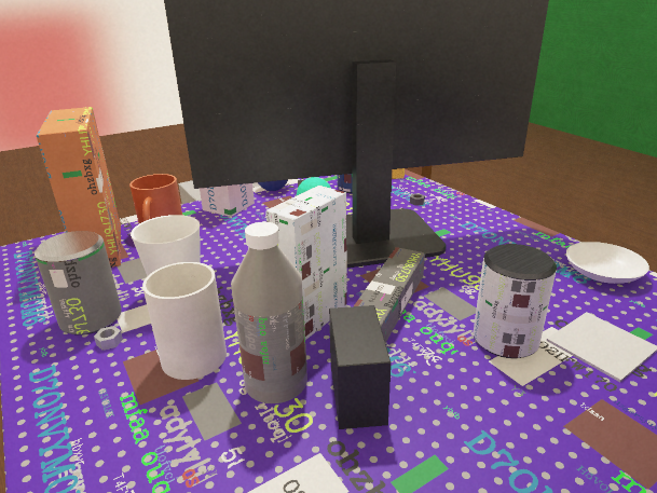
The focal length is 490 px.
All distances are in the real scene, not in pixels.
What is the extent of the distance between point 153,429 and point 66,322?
0.208m

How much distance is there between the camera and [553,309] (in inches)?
24.75

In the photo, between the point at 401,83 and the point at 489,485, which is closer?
the point at 489,485

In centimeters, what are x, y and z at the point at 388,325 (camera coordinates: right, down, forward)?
(7.1, 9.2, 57.5)

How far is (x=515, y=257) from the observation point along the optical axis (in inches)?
20.77

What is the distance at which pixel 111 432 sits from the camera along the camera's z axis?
0.472 m

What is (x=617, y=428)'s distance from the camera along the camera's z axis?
46.0 cm

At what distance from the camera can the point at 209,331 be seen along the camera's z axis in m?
0.520

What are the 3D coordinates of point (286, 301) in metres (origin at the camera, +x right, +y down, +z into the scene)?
(-0.038, 0.050, 0.448)

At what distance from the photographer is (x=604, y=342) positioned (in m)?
0.563

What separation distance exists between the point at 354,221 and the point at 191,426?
0.404m

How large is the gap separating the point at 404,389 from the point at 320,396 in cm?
8.6

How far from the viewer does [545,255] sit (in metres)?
0.530

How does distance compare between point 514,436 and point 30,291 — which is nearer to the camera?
point 514,436

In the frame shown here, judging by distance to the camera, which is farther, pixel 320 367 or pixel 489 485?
pixel 320 367

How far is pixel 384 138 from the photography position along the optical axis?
70.7cm

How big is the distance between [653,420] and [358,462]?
0.286 m
